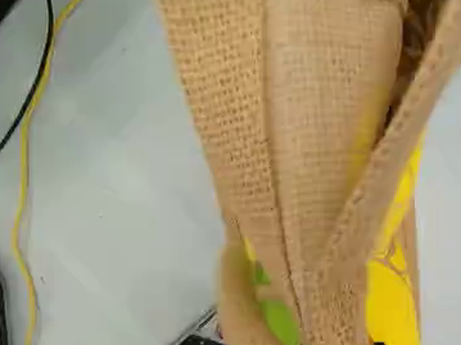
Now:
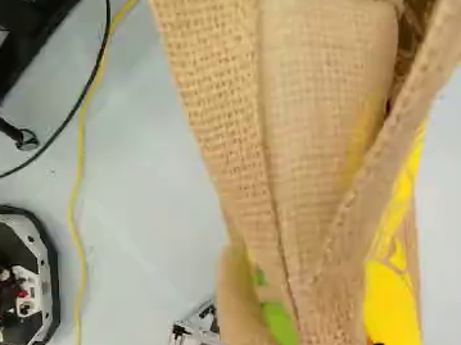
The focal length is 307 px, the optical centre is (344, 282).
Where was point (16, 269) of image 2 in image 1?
out of view
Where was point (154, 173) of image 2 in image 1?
[109, 193]
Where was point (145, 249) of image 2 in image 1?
[102, 279]
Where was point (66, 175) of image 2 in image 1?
[9, 196]
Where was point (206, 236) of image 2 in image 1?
[172, 264]
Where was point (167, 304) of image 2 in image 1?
[130, 341]
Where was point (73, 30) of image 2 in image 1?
[14, 32]
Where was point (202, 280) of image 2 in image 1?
[169, 313]
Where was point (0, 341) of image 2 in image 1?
out of view
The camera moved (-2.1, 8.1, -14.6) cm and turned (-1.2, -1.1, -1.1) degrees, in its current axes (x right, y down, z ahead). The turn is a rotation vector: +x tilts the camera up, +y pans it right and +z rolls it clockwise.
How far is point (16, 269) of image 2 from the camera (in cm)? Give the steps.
In image 1: out of view, so can't triangulate
Estimated depth ≈ 106.3 cm
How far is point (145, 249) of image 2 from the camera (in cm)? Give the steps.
In image 1: (102, 279)
Lens distortion: small
Corrected for the turn = (102, 279) rotated by (1.2, 1.1, 1.1) degrees = (111, 268)
Shift in x = 111 - 145 = -34 px
Pixels from centre = 111 - 344 = -233 px
Depth = (focal length × move right - pixels from centre × move ahead) / shift = (307 × (-2.1) - (-233) × (-14.6)) / (-34) = (-644.7 - 3401.8) / (-34) = -4046.5 / (-34) = 119.0 cm
